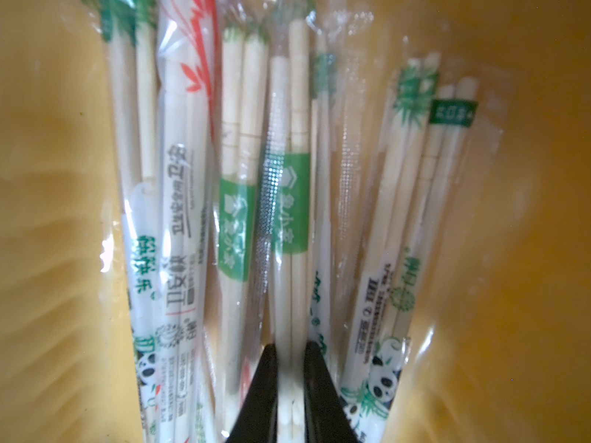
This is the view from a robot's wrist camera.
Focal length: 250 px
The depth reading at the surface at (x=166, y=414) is 9.5 cm.
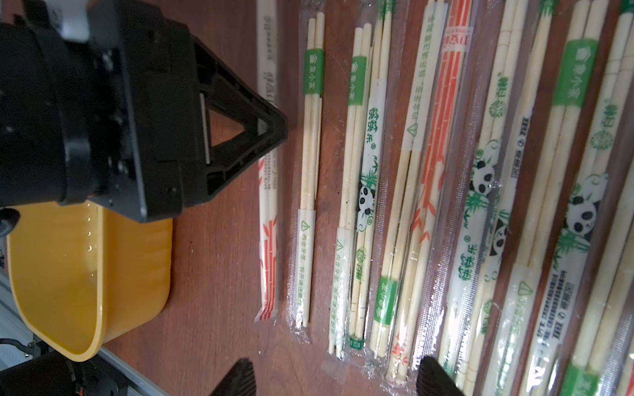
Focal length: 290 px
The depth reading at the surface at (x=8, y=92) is 10.0 cm.
